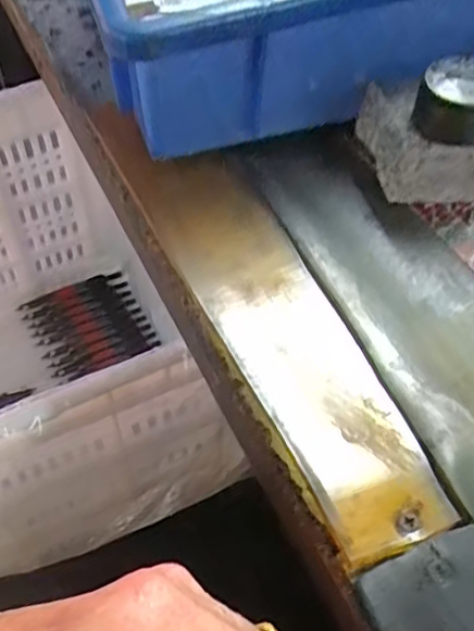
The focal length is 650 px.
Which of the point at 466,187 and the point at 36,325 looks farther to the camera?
the point at 36,325

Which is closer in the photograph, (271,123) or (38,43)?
(271,123)

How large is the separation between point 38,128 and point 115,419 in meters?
0.309

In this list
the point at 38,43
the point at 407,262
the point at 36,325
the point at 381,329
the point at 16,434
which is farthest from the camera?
the point at 36,325

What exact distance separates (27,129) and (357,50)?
14.87 inches

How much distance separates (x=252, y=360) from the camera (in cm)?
26.2

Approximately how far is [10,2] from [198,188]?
0.891 ft

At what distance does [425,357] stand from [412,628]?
0.352 ft

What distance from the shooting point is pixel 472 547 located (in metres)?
0.211

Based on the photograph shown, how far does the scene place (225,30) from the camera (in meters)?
0.292

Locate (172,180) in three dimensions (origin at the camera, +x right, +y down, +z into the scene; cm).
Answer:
(-3.4, -6.7, 33.8)

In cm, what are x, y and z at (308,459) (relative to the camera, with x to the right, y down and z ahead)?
(2.6, 5.3, 23.3)

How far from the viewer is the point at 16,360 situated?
713 mm

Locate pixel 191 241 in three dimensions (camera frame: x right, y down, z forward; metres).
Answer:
(-0.022, -0.034, 0.312)

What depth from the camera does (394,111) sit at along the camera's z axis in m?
0.327

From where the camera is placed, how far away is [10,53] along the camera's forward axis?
935 millimetres

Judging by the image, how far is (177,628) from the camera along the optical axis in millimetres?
131

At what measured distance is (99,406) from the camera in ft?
1.359

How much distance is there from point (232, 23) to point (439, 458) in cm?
19.6

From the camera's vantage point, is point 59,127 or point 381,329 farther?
point 59,127

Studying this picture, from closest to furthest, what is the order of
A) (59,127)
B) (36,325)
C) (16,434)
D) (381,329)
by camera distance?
(381,329)
(16,434)
(59,127)
(36,325)

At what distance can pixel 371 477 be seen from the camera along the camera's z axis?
0.766 ft

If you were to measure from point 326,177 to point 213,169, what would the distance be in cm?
5.7
